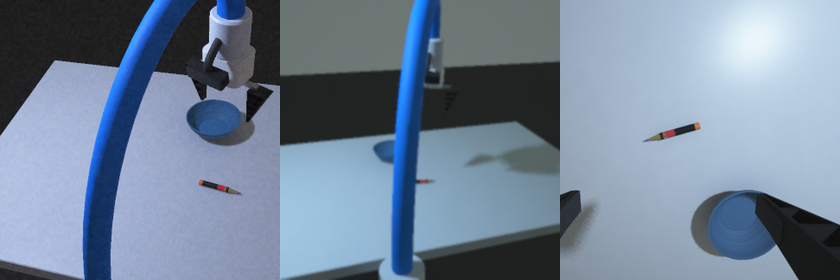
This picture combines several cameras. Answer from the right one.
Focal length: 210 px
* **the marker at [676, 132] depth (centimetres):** 31
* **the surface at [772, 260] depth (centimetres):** 41
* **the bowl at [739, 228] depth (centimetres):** 37
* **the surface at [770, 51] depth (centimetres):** 32
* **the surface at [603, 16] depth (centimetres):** 27
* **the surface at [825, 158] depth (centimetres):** 38
